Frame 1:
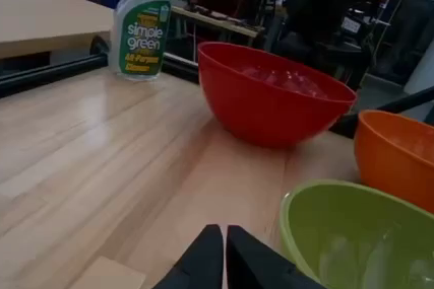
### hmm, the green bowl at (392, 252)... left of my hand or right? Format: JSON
{"estimate": "right"}

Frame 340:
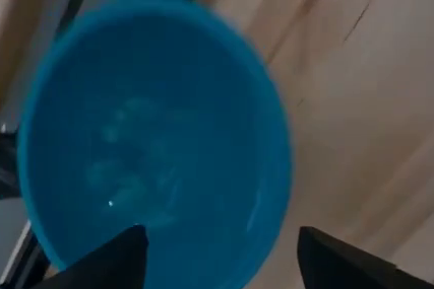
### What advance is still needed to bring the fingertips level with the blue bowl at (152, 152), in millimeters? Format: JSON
{"estimate_mm": 93}

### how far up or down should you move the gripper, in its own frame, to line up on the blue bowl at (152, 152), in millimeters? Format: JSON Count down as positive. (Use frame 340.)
{"down_mm": -8}

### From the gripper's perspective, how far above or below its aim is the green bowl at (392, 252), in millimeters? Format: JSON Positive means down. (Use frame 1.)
{"down_mm": 101}

